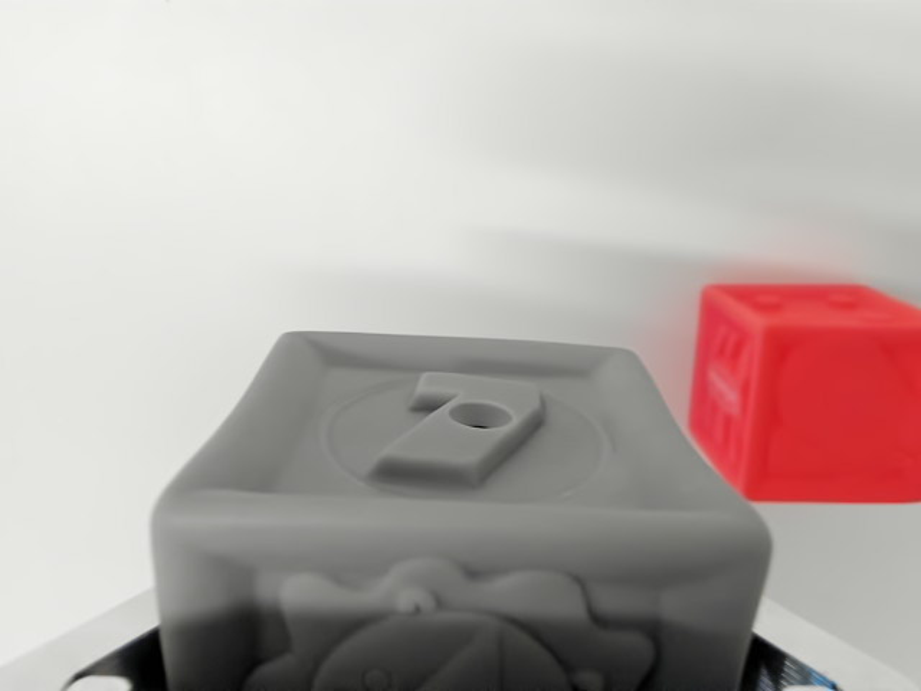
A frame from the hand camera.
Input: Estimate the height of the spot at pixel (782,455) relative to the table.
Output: 2.0 in.
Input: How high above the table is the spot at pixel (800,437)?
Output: 2.0 in.
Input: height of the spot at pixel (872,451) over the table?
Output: 2.0 in.
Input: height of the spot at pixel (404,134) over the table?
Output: 0.0 in.
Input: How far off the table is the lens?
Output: 9.4 in.
